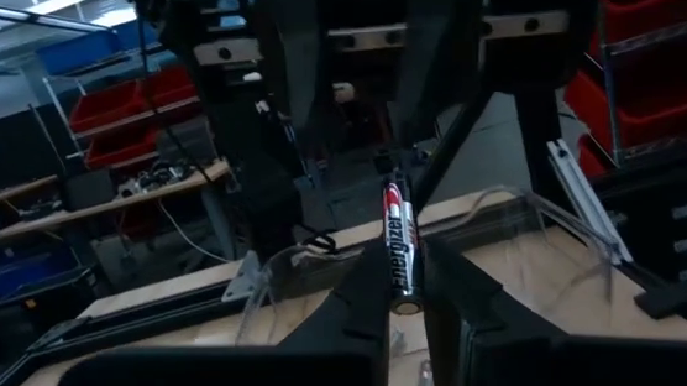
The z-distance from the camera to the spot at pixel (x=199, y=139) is 10 ft.
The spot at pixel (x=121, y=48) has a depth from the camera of 11 ft.
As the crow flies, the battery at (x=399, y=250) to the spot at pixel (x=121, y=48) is 13 ft.
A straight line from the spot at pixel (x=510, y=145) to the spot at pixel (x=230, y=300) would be 11 ft long.
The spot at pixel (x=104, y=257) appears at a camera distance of 11 ft.
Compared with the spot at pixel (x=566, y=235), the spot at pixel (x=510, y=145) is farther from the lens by 10 ft.
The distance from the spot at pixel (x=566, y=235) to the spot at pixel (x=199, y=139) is 10 ft.
